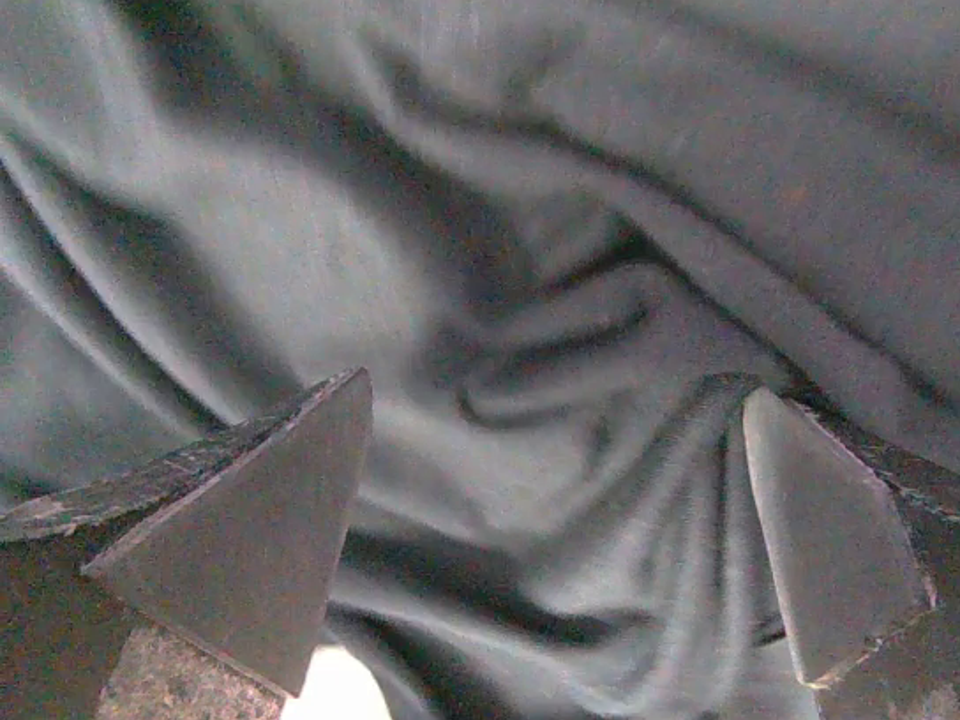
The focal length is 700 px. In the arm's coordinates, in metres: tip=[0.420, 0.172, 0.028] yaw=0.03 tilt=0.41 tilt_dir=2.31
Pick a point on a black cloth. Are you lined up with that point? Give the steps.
Black cloth: pixel (590, 161)
Where the gripper would land: (554, 386)
Offset right in the image ≈ 0.006 m
Offset up in the image ≈ 0.050 m
Image right, in the arm's axes = (cos(yaw), sin(yaw)) = (cos(0.03), sin(0.03)) = (1.000, 0.030)
Image up, in the arm's axes = (-sin(yaw), cos(yaw)) = (-0.030, 1.000)
Move = offset right · image right + offset up · image up = 0.006 · (1.000, 0.030) + 0.050 · (-0.030, 1.000) = (0.005, 0.050) m
Target = tip + move = (0.420, 0.172) + (0.005, 0.050) = (0.425, 0.222) m
Distance to move = √(0.005² + 0.050²) = 0.050 m
Lined up (within 0.02 m)? 0.050 ≥ 0.02, so no
